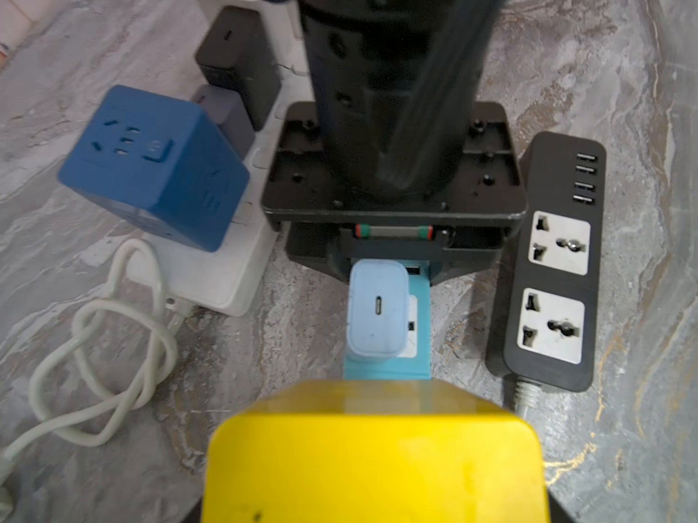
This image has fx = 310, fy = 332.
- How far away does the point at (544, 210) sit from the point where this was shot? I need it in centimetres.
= 19.1
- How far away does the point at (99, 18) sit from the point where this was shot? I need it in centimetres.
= 35.2
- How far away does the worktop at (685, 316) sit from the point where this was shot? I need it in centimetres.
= 18.8
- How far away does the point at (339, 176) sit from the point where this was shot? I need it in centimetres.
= 12.2
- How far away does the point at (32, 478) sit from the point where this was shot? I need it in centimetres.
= 21.0
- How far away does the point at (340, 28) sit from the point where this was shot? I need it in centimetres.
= 7.8
